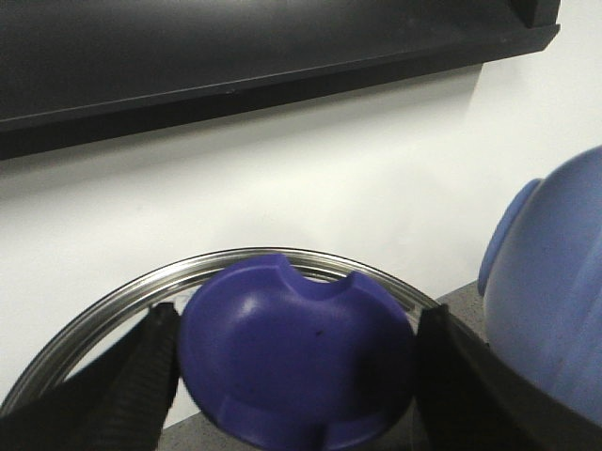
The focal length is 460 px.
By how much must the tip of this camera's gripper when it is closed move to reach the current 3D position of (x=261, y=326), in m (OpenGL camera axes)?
(-0.011, -0.001, -0.014)

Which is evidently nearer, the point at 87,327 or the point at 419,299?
the point at 87,327

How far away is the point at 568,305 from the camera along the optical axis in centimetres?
15.9

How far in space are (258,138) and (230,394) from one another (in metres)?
0.30

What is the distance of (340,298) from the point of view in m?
0.14

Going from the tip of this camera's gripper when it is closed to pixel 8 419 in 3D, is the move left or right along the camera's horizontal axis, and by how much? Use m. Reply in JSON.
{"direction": "left", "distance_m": 0.040}

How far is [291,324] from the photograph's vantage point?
0.13 meters

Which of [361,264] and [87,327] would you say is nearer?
[87,327]

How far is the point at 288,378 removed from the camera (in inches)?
4.72

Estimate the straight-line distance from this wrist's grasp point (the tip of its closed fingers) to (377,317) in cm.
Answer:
2.6

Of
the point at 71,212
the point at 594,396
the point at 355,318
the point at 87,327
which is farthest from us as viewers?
the point at 71,212

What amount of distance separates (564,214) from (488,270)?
48 mm

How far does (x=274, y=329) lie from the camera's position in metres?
0.13

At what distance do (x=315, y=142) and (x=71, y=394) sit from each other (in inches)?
14.50

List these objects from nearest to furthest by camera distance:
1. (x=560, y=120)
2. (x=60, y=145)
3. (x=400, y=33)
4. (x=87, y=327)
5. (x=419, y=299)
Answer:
1. (x=87, y=327)
2. (x=419, y=299)
3. (x=60, y=145)
4. (x=400, y=33)
5. (x=560, y=120)

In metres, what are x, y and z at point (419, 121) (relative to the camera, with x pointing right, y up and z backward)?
(0.123, 0.089, -0.483)

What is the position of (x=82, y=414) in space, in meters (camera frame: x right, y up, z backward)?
(-0.031, -0.029, -0.066)

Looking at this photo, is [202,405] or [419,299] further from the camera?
[419,299]

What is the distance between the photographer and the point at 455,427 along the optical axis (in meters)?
0.09

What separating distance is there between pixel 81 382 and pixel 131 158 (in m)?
0.29

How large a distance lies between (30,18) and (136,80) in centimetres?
6.2

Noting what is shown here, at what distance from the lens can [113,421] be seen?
0.07m

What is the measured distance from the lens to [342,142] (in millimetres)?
441

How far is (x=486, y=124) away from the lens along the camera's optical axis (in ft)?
1.76

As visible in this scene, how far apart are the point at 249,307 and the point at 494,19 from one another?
1.241 feet

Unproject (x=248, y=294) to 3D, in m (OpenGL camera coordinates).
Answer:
(-0.015, -0.026, -0.135)

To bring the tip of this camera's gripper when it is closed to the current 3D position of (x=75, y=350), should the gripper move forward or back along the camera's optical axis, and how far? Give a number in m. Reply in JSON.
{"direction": "forward", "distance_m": 0.055}
